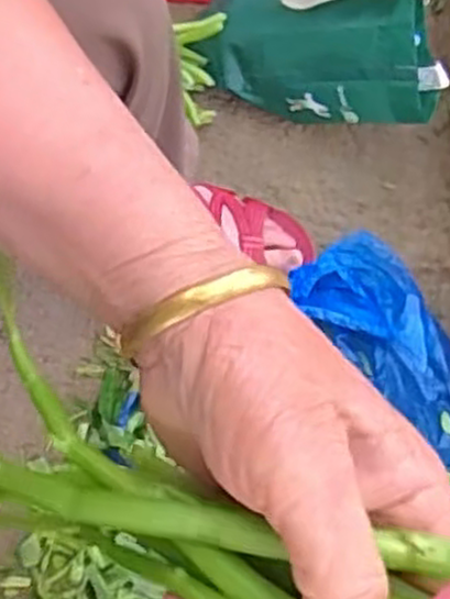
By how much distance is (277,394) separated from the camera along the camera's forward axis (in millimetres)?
225

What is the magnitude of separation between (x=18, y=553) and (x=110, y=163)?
51.6 centimetres

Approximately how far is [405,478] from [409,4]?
51.8 centimetres

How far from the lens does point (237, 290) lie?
0.248 meters

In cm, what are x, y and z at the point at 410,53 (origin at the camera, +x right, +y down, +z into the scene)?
(15.5, -20.6, 68.1)

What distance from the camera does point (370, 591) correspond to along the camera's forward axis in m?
0.216

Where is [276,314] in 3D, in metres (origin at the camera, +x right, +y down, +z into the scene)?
(0.015, 0.004, 0.245)

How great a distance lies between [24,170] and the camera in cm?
25.0

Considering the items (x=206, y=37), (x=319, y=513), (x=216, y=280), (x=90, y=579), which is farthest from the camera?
(x=206, y=37)

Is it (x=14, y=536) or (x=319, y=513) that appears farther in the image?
(x=14, y=536)

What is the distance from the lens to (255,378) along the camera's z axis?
227 millimetres

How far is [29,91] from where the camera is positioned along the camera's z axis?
0.247 m

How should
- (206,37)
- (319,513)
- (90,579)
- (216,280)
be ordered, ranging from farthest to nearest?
(206,37), (90,579), (216,280), (319,513)

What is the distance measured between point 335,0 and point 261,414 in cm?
55.1

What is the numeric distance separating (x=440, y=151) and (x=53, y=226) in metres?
0.636

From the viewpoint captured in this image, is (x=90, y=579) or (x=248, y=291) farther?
(x=90, y=579)

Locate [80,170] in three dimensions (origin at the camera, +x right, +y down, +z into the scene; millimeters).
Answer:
(-45, -40, 249)

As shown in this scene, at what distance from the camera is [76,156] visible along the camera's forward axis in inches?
9.80

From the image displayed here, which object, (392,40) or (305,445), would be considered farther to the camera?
(392,40)

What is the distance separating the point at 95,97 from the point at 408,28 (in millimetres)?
483

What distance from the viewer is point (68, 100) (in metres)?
0.251

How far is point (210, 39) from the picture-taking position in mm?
756
